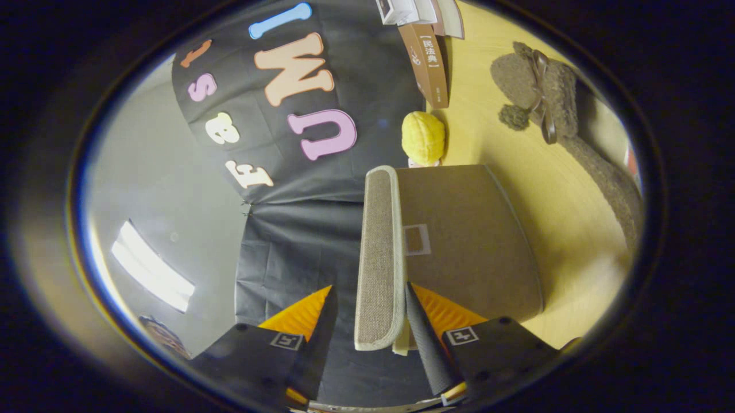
how far apart the surface at x=491, y=182 and the surface at x=468, y=145
Reply in plain English.
=> The direct distance between the surface at x=491, y=182 and the surface at x=468, y=145 works out to 0.141 metres.
Please report the distance between the lens and the surface at x=491, y=182. Reply in plain English.
=> The distance from the camera to the surface at x=491, y=182 is 0.235 metres.
How much greater is the camera distance to the surface at x=235, y=238 than to the surface at x=223, y=144? Reply in plain English.
=> The depth of the surface at x=235, y=238 exceeds that of the surface at x=223, y=144 by 0.425 metres.
Of the surface at x=468, y=145 and the surface at x=273, y=323, is the latter farther from the camera?
=> no
